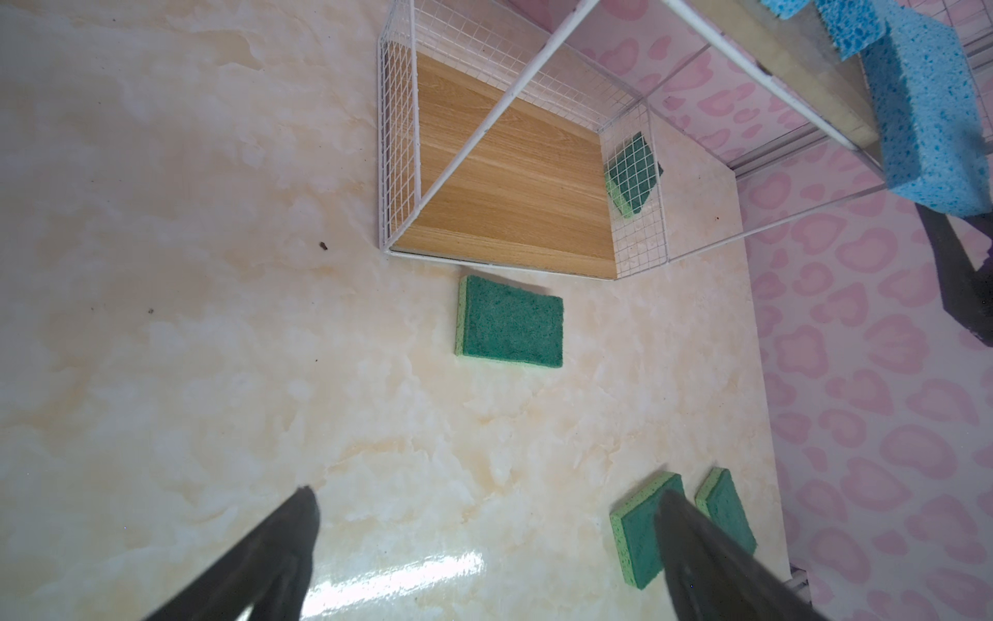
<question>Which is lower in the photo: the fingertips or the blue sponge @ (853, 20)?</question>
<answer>the fingertips</answer>
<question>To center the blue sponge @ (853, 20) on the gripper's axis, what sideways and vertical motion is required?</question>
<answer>186mm right, 130mm up</answer>
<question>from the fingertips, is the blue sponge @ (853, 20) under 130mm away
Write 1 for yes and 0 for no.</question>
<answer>0</answer>
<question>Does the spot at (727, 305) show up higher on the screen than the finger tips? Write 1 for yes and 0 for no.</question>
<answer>1</answer>
